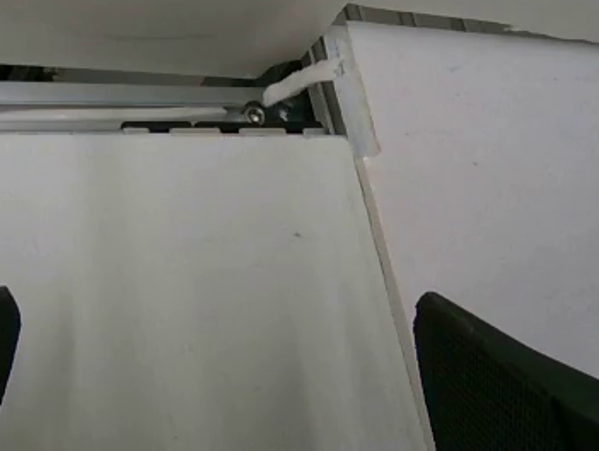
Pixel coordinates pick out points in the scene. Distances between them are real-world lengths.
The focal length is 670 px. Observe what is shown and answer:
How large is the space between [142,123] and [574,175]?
200mm

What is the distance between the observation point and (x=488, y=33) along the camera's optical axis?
333mm

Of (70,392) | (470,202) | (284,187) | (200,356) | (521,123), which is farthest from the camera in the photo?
(521,123)

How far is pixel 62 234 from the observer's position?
20.8 cm

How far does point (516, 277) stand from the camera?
279mm

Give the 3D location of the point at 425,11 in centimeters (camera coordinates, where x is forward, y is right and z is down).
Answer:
(29.6, 5.4, -9.3)

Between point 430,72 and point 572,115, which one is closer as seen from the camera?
point 430,72

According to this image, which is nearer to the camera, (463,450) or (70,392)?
(463,450)

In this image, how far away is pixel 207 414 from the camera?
20.6 cm

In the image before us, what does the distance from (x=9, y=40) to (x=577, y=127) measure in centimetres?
26.1

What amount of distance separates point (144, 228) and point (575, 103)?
233 millimetres

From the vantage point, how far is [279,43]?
0.940 ft

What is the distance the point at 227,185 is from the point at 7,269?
82mm

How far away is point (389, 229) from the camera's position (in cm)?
26.0

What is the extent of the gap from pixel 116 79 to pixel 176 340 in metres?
0.12

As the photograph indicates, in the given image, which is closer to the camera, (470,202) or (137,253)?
(137,253)

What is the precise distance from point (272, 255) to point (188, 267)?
3.2 centimetres

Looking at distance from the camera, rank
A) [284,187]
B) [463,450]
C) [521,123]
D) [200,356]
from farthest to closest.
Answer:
[521,123]
[284,187]
[200,356]
[463,450]

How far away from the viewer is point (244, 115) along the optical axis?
11.33 inches

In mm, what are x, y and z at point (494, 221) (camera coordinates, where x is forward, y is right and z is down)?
(286, 81, -2)

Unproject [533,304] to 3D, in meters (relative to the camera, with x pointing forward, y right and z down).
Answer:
(0.277, 0.094, 0.032)

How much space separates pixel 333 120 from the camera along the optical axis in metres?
0.28

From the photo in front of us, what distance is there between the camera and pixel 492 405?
109 mm
